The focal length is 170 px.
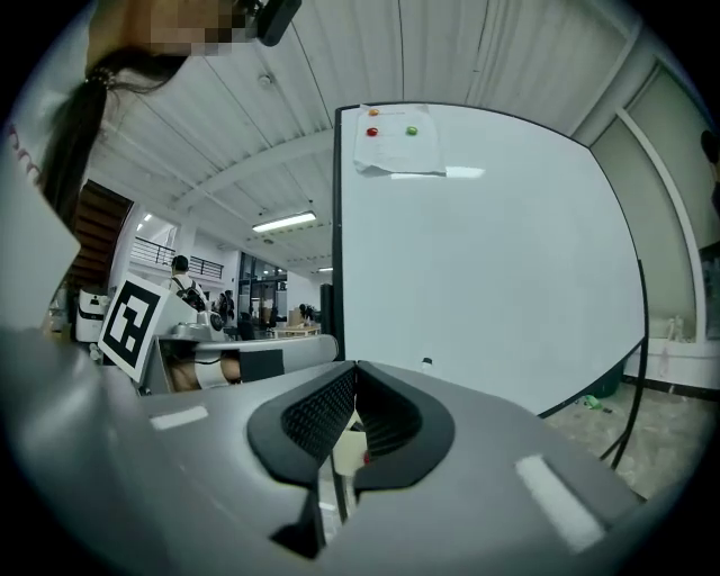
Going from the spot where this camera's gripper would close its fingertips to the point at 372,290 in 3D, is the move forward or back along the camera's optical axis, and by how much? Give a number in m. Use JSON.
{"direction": "forward", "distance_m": 0.149}

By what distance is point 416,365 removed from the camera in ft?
0.763

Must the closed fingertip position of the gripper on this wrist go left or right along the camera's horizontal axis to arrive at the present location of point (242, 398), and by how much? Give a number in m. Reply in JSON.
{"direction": "left", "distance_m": 0.043}

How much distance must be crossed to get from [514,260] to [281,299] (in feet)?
11.799

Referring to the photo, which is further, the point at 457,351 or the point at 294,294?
the point at 294,294

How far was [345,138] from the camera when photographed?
0.998 feet

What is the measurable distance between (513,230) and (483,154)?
18.3 cm

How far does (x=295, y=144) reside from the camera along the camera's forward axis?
45.77 inches

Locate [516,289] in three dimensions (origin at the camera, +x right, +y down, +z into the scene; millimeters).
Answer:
(259, 7, 225)

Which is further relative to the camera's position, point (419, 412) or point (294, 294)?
point (294, 294)

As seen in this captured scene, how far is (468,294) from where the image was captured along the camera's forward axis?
23.7 centimetres

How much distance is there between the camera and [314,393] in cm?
6.9

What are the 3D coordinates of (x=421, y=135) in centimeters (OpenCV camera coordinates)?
(12.8, -32.3, 28.4)

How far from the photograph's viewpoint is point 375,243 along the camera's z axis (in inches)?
10.40

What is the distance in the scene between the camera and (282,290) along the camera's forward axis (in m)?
3.269

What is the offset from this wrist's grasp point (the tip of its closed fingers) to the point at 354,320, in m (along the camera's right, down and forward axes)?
(-0.003, -0.001, 0.148)

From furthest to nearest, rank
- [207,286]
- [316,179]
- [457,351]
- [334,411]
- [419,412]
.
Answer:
[207,286], [316,179], [457,351], [334,411], [419,412]

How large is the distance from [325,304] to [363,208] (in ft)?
0.560

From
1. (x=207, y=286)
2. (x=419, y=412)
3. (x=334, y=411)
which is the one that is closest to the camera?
(x=419, y=412)

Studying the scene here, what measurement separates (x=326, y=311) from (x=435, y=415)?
0.213 m

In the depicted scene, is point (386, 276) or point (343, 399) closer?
point (343, 399)

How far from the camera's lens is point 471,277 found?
0.239 metres

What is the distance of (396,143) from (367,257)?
0.847 feet

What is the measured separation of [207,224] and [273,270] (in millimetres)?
1509

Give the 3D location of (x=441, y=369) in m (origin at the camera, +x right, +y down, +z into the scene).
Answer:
(0.120, 0.126, 0.226)

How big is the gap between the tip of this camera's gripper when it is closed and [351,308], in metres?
0.151

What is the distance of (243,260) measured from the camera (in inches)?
125.50
